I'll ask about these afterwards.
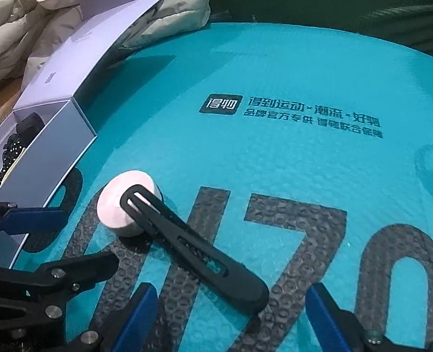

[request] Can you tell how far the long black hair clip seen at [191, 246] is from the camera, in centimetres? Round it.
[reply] 15
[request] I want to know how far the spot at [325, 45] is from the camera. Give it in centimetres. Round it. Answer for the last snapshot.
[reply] 34
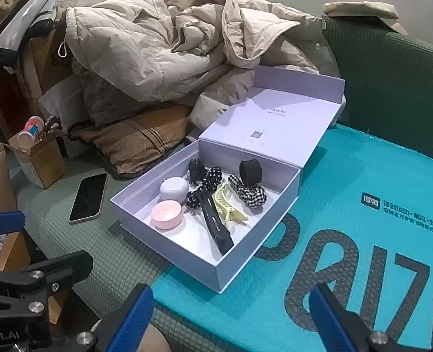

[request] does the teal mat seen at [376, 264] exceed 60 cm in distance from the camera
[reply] No
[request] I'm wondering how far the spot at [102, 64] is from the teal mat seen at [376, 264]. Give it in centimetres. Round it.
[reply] 61
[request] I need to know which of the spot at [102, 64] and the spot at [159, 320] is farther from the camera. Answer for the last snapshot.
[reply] spot at [102, 64]
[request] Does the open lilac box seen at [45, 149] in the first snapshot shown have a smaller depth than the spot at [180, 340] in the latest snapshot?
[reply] Yes
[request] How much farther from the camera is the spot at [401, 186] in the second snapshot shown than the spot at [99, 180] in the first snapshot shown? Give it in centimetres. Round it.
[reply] 21
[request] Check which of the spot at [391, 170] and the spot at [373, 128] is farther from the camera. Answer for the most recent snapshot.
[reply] spot at [373, 128]
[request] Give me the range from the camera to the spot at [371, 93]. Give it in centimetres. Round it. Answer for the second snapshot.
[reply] 59
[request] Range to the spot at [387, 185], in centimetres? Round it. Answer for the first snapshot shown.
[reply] 17
